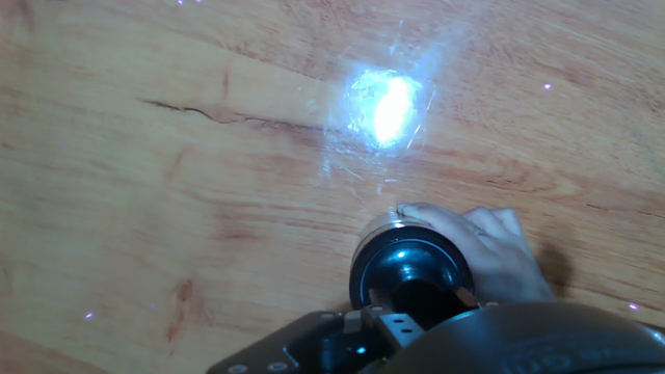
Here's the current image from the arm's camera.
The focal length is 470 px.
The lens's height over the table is 36.3 centimetres.
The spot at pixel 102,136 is 0.0 centimetres above the table.
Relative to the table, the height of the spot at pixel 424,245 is 10.3 centimetres.
